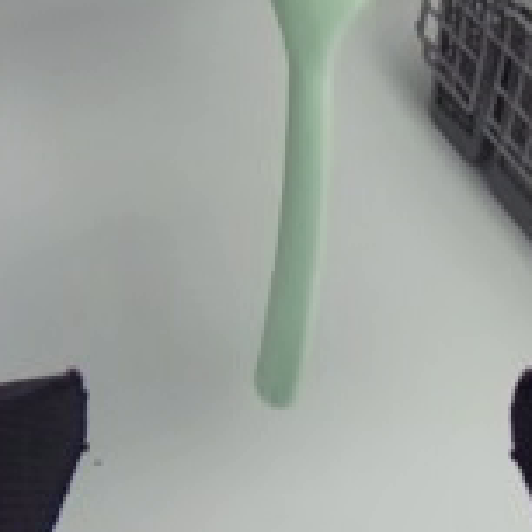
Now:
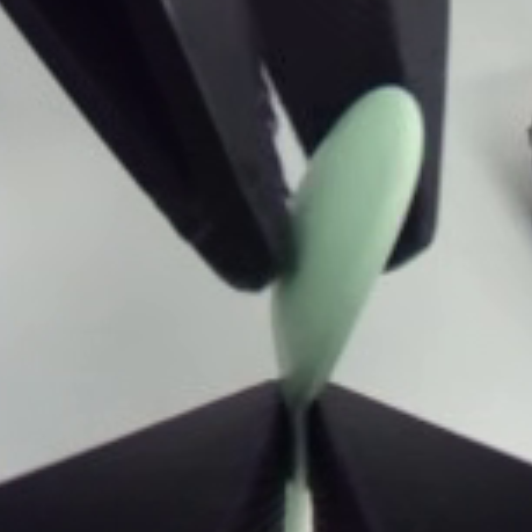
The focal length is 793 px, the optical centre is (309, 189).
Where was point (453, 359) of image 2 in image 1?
[358, 240]
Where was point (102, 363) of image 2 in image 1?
[27, 268]
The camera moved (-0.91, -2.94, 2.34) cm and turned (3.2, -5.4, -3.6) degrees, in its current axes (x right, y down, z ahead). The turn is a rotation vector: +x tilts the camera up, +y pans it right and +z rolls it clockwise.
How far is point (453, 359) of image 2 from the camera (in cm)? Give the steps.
In image 1: (358, 240)
Lens distortion: too large to triangulate
Depth by eye ≈ 35.4 cm
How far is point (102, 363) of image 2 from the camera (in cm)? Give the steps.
In image 1: (27, 268)
Lens distortion: too large to triangulate
Depth by eye ≈ 36.0 cm
